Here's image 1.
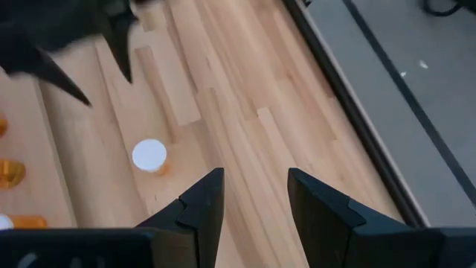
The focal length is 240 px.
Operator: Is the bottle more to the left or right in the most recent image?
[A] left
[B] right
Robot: A
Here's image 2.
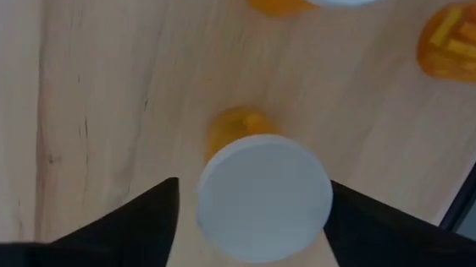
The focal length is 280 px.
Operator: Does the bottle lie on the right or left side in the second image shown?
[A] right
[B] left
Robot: A
